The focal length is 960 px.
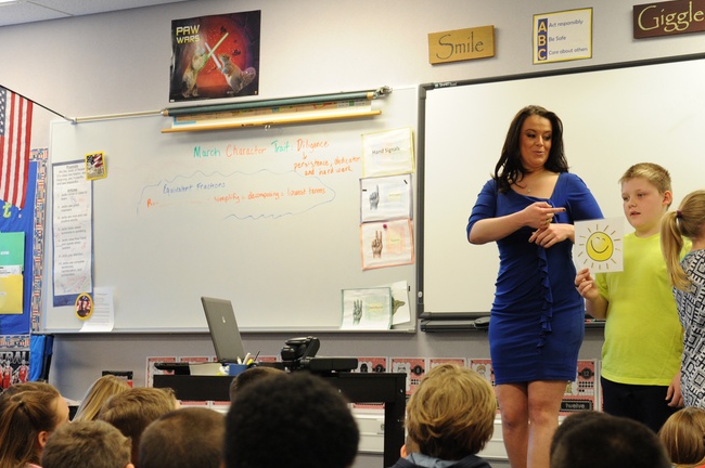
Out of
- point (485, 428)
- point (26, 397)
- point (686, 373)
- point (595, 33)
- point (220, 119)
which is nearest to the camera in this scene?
point (485, 428)

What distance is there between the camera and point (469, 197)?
511cm

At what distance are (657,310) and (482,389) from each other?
1.78 m

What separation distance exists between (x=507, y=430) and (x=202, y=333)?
284cm

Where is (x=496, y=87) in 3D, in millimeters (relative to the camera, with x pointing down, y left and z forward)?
(-775, -760, 5105)

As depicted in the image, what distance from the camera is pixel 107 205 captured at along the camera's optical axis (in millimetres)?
6243

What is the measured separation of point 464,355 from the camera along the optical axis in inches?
201

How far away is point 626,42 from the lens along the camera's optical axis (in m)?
4.81

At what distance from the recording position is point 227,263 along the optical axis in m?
5.82

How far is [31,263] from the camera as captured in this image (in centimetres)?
646

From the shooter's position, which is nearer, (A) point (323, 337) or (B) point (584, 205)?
(B) point (584, 205)

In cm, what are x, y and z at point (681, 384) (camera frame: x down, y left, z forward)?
(51, -113, 323)

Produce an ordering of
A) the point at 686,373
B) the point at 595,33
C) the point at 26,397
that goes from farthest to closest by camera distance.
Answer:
1. the point at 595,33
2. the point at 686,373
3. the point at 26,397

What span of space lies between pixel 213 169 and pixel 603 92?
240cm

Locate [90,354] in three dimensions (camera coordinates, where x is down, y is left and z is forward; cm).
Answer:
(78, 167, 623)

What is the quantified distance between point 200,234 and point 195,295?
37 cm

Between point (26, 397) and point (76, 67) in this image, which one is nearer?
point (26, 397)

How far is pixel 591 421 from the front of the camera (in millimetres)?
1370

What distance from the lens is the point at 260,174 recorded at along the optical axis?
5.78 metres

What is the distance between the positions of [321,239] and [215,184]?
0.82 m

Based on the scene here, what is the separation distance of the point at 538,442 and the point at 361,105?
2.69m

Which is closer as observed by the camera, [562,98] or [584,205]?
[584,205]

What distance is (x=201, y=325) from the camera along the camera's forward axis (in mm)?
5866
